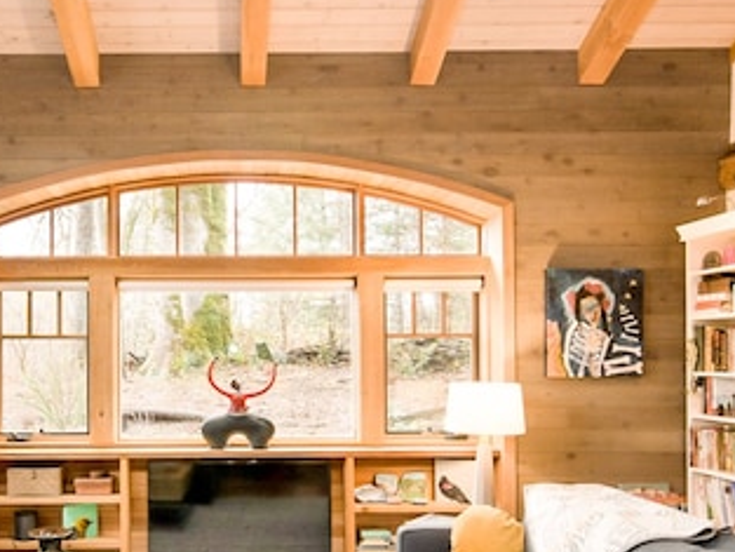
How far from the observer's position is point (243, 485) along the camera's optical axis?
4784 millimetres

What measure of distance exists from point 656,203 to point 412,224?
134cm

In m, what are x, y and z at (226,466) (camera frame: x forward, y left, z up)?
(4.77, 0.80, -1.08)

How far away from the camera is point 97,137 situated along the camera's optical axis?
4704mm

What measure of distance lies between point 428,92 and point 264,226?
1197 millimetres

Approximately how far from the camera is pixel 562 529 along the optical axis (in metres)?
3.50

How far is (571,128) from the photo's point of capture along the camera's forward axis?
5081 mm

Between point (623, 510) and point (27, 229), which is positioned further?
point (27, 229)

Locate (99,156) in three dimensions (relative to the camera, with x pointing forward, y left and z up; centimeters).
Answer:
(469, 149, 67)

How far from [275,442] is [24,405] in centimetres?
151

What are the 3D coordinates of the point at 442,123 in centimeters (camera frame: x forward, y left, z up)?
(499, -40, 84)

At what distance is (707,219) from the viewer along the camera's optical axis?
186 inches

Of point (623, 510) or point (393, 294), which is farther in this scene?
point (393, 294)

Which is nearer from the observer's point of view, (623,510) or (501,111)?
(623,510)

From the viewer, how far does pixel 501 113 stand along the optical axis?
16.5 ft

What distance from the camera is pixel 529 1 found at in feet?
15.4

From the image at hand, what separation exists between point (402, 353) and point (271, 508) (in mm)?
1205

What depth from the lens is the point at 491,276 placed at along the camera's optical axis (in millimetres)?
5180

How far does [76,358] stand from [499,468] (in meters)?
2.52

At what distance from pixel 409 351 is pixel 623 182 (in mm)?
1510

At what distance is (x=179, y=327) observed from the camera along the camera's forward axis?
5035mm
